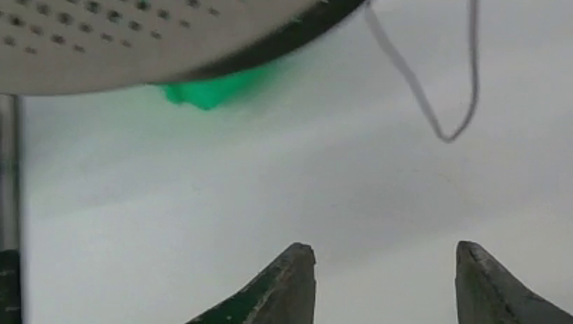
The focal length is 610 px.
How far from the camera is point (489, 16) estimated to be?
22.73 inches

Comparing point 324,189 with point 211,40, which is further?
point 324,189

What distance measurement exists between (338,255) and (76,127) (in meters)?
0.27

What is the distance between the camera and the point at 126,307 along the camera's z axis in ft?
1.39

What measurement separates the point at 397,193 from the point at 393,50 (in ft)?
0.56

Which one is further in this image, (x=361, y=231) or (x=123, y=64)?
(x=361, y=231)

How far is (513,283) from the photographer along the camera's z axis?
0.347 feet

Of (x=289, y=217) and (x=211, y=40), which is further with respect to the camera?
(x=289, y=217)

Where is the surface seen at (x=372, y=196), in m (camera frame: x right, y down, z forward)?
(0.066, 0.026, 0.452)

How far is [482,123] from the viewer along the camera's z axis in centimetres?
48.3

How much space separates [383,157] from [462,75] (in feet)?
0.39

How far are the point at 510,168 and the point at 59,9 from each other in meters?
0.38

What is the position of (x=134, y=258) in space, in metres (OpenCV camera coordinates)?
(-0.105, 0.069, 0.450)

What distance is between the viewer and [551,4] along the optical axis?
57.5cm

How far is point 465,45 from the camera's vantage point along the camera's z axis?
552mm

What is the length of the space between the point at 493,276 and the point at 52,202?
1.459 ft

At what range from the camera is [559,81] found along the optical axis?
0.50 metres

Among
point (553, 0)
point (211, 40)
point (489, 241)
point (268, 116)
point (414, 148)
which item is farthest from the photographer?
point (553, 0)

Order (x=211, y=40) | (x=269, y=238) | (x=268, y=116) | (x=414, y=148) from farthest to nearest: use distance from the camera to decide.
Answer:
(x=268, y=116) > (x=414, y=148) > (x=269, y=238) > (x=211, y=40)

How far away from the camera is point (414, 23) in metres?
0.58

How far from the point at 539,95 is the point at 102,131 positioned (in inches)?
14.76

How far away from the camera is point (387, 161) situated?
473 millimetres

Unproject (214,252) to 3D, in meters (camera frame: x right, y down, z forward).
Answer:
(-0.049, 0.065, 0.442)
